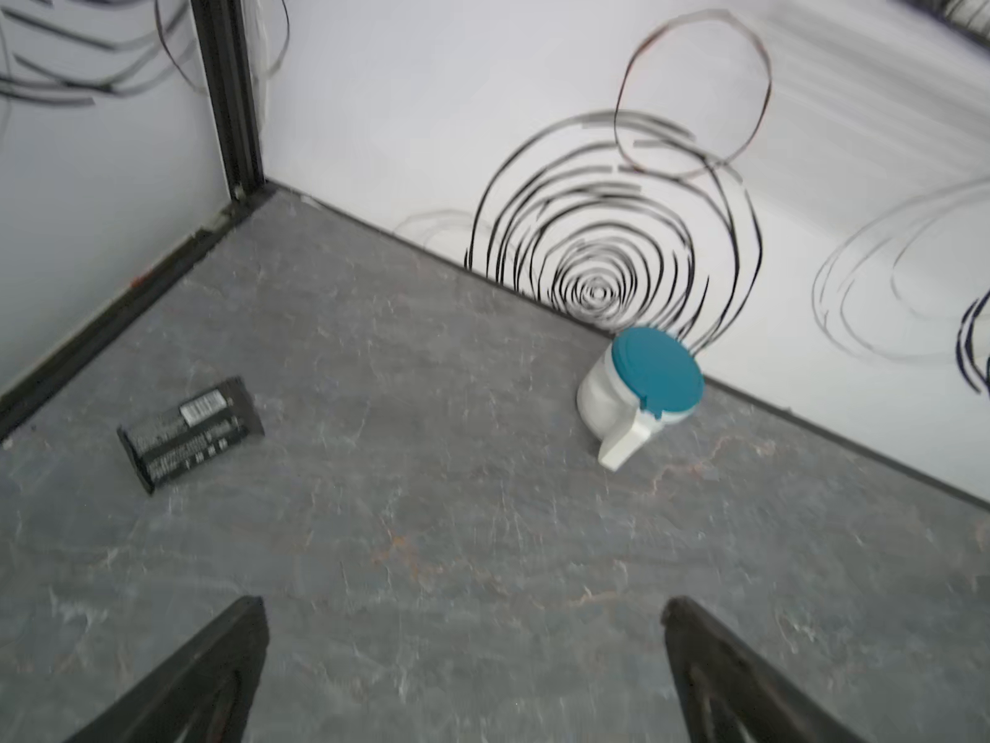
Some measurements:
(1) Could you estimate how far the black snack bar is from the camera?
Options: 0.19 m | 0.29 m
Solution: 0.29 m
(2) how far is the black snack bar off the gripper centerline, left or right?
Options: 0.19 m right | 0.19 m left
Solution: 0.19 m left
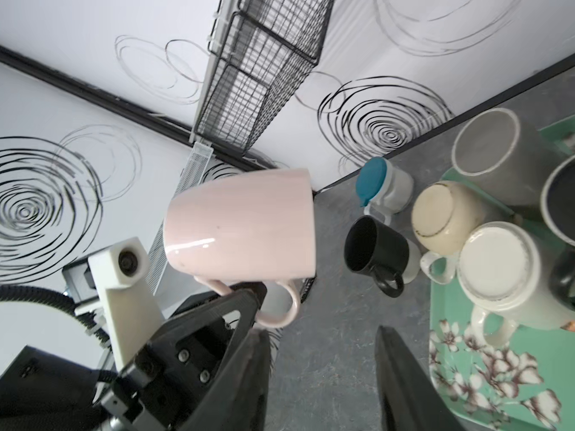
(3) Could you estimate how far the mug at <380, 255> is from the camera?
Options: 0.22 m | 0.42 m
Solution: 0.42 m
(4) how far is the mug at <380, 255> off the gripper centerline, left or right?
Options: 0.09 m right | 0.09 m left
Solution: 0.09 m right
